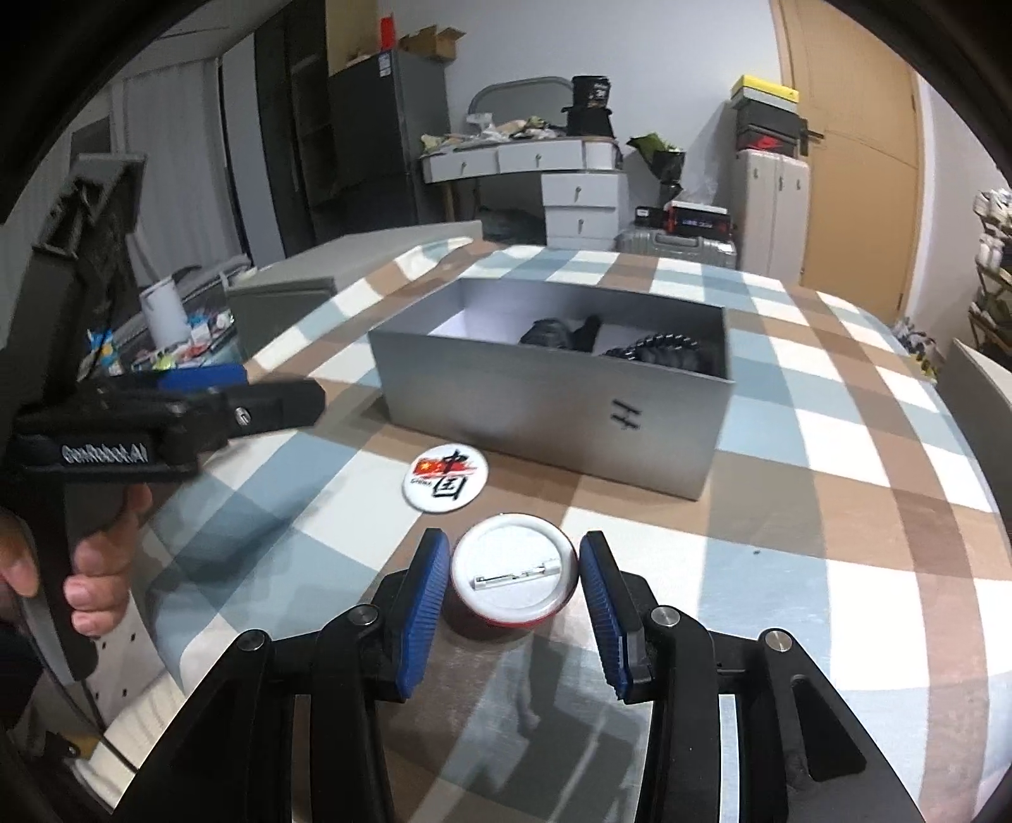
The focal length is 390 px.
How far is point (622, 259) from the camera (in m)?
0.519
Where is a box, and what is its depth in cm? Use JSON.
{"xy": [455, 370], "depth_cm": 18.5}
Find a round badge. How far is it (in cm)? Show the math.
Position in the image: (444, 478)
Opposite edges: (403, 492), (487, 464)
Span in pixels = √((487 − 403)² + (492 − 464)²) = 89 px
True span ≈ 4.3 cm
Depth = focal length × true span / span in pixels = 390 × 4.3 / 89 = 18.8 cm
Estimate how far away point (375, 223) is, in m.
1.845
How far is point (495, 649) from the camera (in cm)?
12.4
